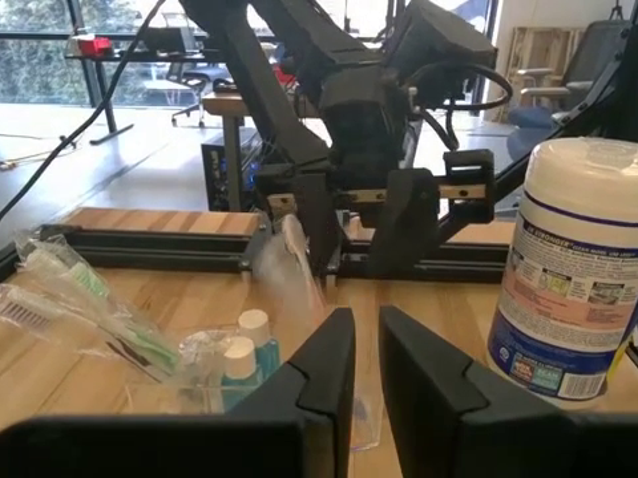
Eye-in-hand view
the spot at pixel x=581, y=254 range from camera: 30 centimetres
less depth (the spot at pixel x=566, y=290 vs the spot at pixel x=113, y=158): the spot at pixel x=566, y=290
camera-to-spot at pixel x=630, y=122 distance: 43 centimetres
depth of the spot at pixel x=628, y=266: 29 centimetres
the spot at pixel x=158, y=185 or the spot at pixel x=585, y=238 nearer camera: the spot at pixel x=585, y=238
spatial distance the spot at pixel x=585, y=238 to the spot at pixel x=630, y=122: 23 centimetres
